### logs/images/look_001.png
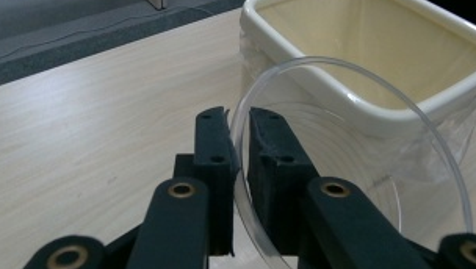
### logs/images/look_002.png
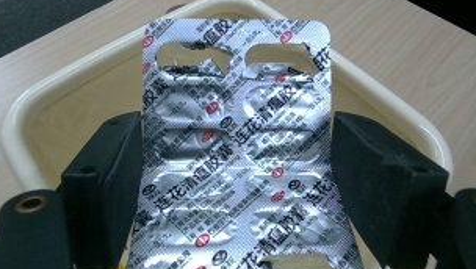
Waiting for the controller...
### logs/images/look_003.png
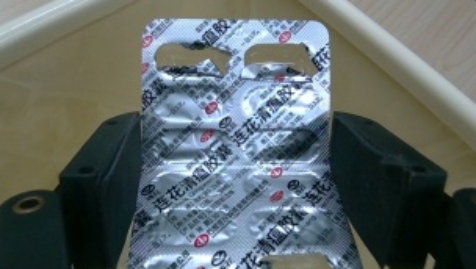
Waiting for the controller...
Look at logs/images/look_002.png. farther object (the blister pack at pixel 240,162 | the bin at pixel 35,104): The bin.
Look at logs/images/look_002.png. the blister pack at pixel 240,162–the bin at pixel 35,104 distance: 10.9 centimetres.
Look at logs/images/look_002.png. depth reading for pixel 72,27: 37.4 centimetres.
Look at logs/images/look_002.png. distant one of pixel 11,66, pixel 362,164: Pixel 11,66.
